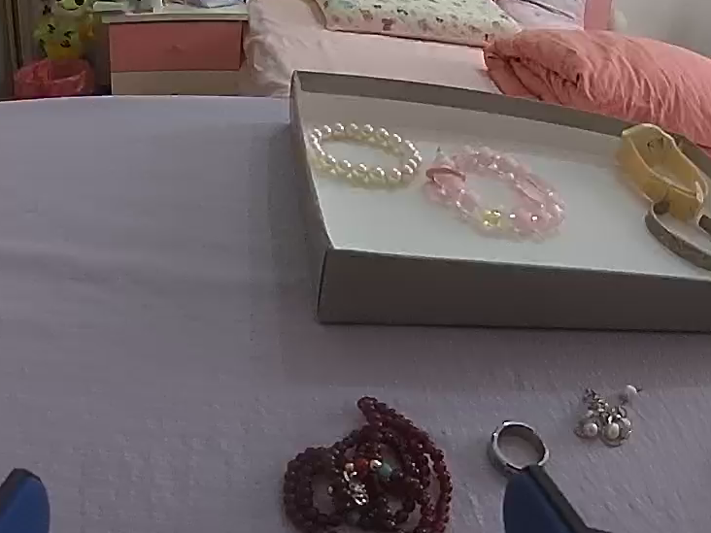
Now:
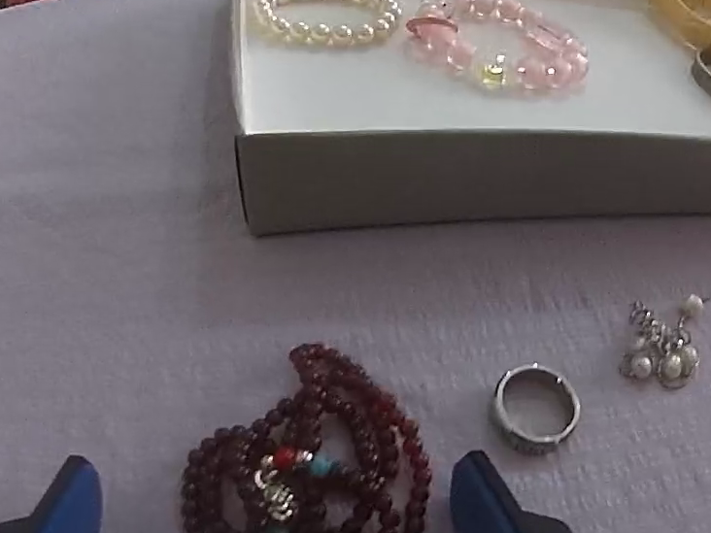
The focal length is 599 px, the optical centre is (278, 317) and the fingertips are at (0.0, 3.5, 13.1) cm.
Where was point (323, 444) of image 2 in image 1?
[381, 461]
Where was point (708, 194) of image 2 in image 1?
[647, 315]
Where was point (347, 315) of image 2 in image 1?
[389, 382]
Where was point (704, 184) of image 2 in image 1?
[643, 308]
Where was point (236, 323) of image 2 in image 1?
[311, 381]
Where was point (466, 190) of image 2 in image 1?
[473, 304]
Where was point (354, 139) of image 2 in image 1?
[403, 261]
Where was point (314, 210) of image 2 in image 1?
[367, 308]
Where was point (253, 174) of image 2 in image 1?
[333, 278]
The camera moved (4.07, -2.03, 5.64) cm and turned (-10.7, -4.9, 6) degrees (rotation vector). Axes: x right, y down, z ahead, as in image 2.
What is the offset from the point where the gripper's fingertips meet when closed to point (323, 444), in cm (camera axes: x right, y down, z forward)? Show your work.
In image 1: (381, 461)
Lens distortion: small
Corrected for the turn = (381, 461) rotated by (10.7, 4.9, -6) degrees = (440, 334)
Shift in x = 440 - 323 = 117 px
Pixels from centre = 440 - 278 = 162 px
Depth = (focal length * move right - pixels from centre * move ahead) / shift = (599 * 4.07 - 162 * 5.64) / 117 = (2437.93 - 913.68) / 117 = 1524.25 / 117 = 13.0 cm
Right of the camera = (x - centre x) * depth / focal length = (323 - 278) * 13.0 / 599 = 1.0 cm
Down from the camera = (y - centre y) * depth / focal length = (444 - 317) * 13.0 / 599 = 2.8 cm
Offset = (right, down, depth) - fingertips = (1.0, 2.8, 13.0) - (0.0, 3.5, 13.1) = (1.0, -0.7, -0.1) cm
Between the fingers? yes
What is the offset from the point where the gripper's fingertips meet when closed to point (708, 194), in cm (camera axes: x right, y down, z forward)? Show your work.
In image 1: (647, 315)
Lens distortion: too large to triangulate
Depth ≈ 15.9 cm
Right of the camera ≈ 14.4 cm
Down from the camera ≈ -4.1 cm
Offset = (right, down, depth) - fingertips = (14.4, -4.1, 15.9) - (0.0, 3.5, 13.1) = (14.4, -7.6, 2.8) cm
Between the fingers? no
